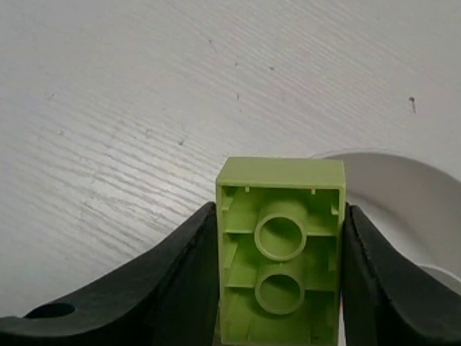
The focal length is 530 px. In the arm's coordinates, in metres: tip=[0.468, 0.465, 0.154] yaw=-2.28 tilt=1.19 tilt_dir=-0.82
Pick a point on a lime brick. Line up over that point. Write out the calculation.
Lime brick: pixel (280, 252)
Where the gripper would land: (282, 217)
Error right in the picture: about -0.003 m
Error up in the picture: about -0.010 m
Picture right, in the arm's axes = (cos(yaw), sin(yaw)) = (cos(-2.28), sin(-2.28)) = (-0.651, -0.759)
Picture up, in the arm's axes = (-sin(yaw), cos(yaw)) = (0.759, -0.651)
Move = error right * picture right + error up * picture up = -0.003 * (-0.651, -0.759) + (-0.010) * (0.759, -0.651) = (-0.006, 0.009) m
New position = tip + move = (0.468, 0.465) + (-0.006, 0.009) = (0.462, 0.474) m
Length of the move = sqrt((-0.006)^2 + 0.009^2) = 0.011 m
Lined up before the move (within 0.02 m)? 0.011 < 0.02, so yes
